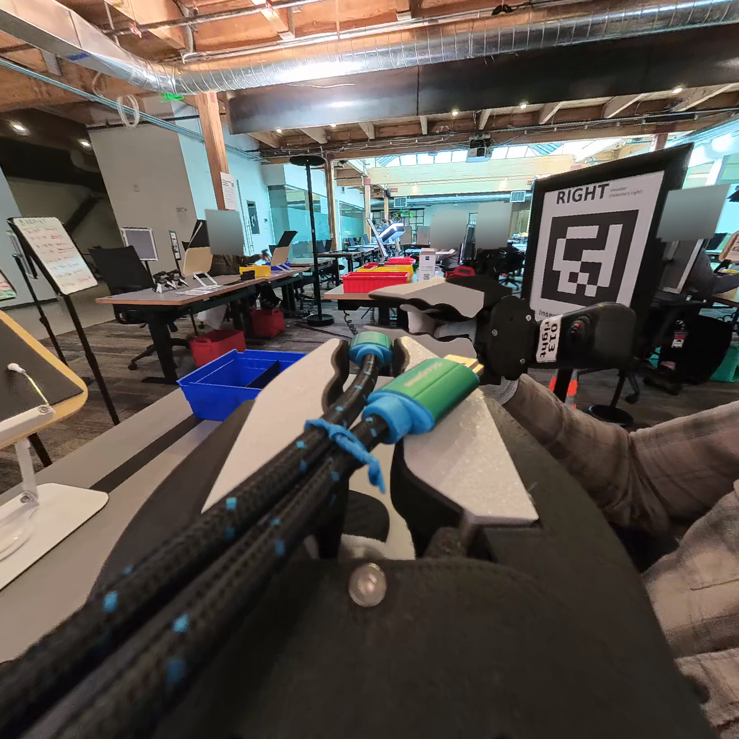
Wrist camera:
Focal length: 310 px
Measured in 3D, the distance from the white tablet stand located at 40,515 to the sleeve located at 599,460 is 82cm.
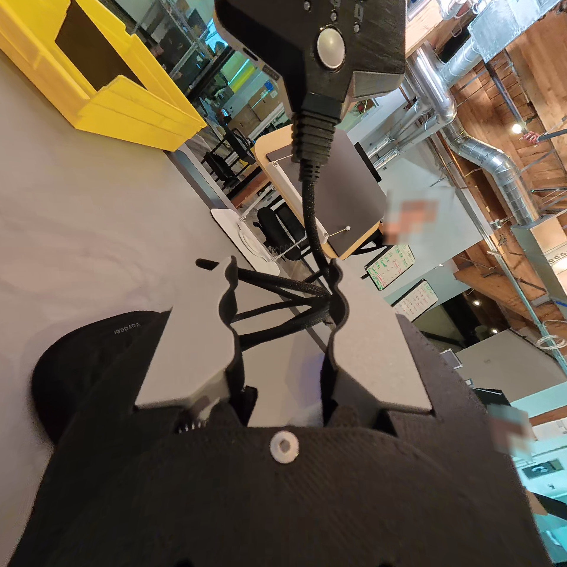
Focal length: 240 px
Measured in 3D, the distance from pixel 174,279 to the HDMI switch located at 316,46 is 28cm.
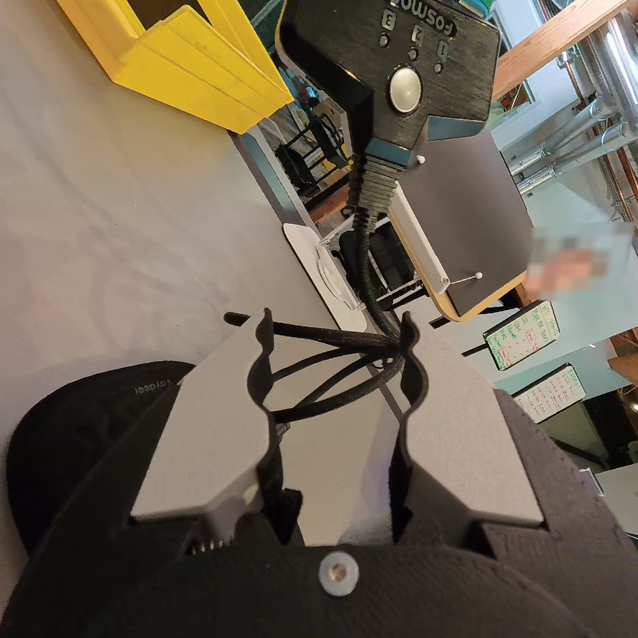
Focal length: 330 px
Measured in 3D, the distance from pixel 351,39 to the round silver button located at 405,90 is 3cm.
